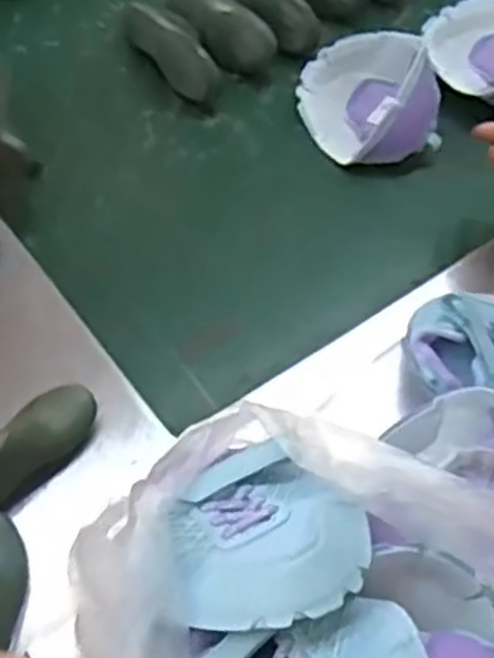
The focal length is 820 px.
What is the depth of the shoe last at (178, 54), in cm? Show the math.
Edge pixels: (128, 4), (216, 96)
True size ≈ 14.4 cm
Apparent size = √((216 − 128)² + (96 − 4)²) = 127 px
Distance = focal length × true size ÷ apparent size = 820 × 14.4 ÷ 127 = 93.0 cm
